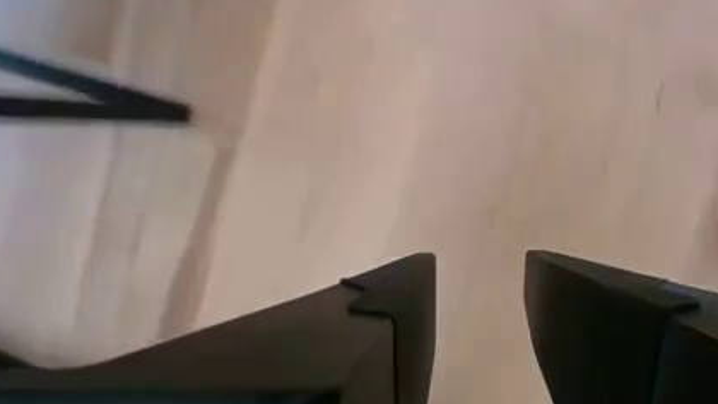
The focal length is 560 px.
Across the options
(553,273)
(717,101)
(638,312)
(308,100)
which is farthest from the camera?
(308,100)

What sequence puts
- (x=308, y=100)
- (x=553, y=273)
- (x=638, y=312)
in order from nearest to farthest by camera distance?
(x=638, y=312) → (x=553, y=273) → (x=308, y=100)

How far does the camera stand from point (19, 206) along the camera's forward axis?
13.30 inches

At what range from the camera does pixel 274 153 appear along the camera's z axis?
29.4 centimetres

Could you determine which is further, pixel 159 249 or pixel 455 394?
pixel 159 249

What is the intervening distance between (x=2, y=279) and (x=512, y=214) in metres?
0.290

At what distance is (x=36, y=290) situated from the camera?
0.335 meters

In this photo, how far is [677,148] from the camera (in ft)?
0.778

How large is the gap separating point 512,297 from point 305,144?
12.8cm

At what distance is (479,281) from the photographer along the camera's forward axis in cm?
26.4

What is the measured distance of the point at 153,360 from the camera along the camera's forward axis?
4.9 cm

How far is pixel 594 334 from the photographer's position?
0.074 meters

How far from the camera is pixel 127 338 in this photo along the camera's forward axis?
317 millimetres

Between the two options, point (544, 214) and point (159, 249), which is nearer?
point (544, 214)

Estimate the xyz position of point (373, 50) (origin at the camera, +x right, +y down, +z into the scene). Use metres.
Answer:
(0.008, -0.076, 0.278)

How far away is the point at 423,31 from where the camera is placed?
0.888 ft

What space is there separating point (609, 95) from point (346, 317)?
227mm

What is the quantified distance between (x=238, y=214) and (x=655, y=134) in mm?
211

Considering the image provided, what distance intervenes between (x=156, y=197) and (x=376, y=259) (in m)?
0.127

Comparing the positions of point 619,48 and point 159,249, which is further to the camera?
point 159,249

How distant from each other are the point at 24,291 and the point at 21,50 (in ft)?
0.453

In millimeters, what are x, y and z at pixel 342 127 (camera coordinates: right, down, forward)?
(-7, -38, 283)

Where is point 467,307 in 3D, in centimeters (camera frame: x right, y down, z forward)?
(5.3, 5.1, 26.5)
